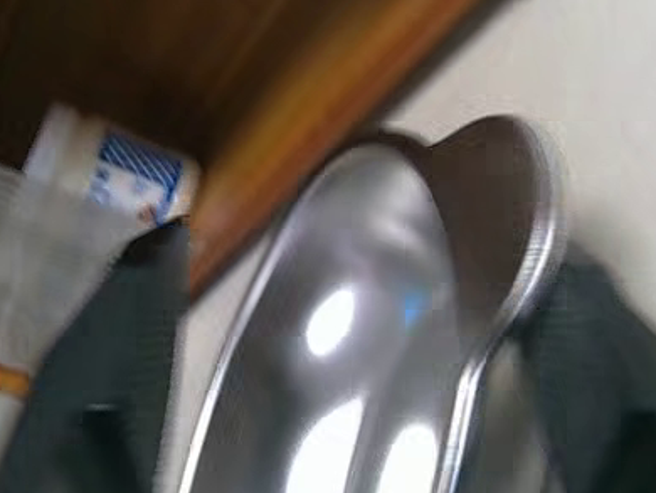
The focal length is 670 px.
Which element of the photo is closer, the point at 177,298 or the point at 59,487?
the point at 59,487

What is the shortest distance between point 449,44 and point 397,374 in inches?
4.64

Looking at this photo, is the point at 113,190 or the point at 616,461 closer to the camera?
the point at 616,461

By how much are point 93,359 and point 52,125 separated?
14.46 inches

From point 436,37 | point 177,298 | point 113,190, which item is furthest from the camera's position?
point 113,190

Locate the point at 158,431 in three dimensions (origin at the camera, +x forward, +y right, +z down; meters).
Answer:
(0.084, -0.021, 0.023)

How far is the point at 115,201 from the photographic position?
1.291 ft

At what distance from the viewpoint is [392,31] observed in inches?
9.17

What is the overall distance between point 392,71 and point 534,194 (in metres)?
0.150

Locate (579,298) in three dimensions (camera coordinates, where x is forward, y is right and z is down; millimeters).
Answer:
(94, 34, 7)

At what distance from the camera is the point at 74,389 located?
0.244ft

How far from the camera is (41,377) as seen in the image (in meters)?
0.076

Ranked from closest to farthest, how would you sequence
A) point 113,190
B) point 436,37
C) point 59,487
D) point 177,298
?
1. point 59,487
2. point 177,298
3. point 436,37
4. point 113,190

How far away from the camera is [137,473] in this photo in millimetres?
79

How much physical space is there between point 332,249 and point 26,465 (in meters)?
0.151

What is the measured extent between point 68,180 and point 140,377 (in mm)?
337

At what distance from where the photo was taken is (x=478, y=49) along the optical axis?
215 millimetres

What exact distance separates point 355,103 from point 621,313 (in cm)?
17.6

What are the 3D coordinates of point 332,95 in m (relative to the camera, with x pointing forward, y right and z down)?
(0.262, 0.002, -0.061)

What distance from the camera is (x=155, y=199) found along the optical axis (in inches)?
16.04

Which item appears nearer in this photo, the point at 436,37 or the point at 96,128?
the point at 436,37

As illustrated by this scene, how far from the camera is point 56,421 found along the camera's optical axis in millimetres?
72

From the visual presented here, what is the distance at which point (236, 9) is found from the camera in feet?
1.358
